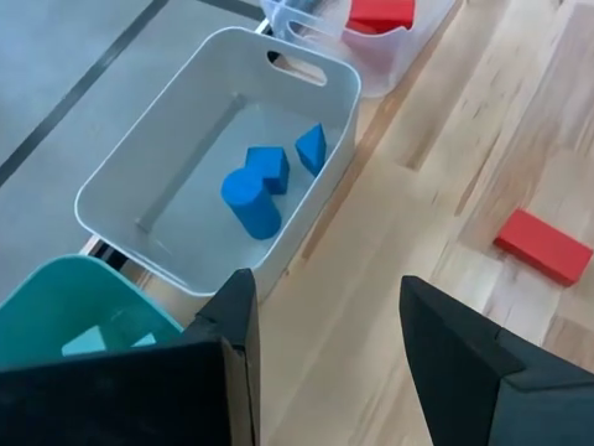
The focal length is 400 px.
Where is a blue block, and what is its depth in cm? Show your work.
Pixel: (246, 198)
Edges: (235, 215), (268, 193)
Span in pixels = sqrt((268 - 235)**2 + (215 - 193)**2) = 40 px
True span ~ 2.9 cm
Distance = focal length * true span / span in pixels = 400 * 2.9 / 40 = 29.0 cm
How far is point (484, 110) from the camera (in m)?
0.352
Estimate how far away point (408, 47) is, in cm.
34.3
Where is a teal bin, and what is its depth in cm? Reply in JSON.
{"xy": [77, 302], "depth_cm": 28.6}
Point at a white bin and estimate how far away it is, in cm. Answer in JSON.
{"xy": [233, 104], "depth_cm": 37.2}
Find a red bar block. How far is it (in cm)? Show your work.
Pixel: (555, 254)
Edges: (533, 266), (554, 228)
Span in pixels = sqrt((554 - 533)**2 + (266 - 228)**2) = 43 px
True span ~ 3.2 cm
Distance = focal length * true span / span in pixels = 400 * 3.2 / 43 = 29.8 cm
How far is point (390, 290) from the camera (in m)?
0.301
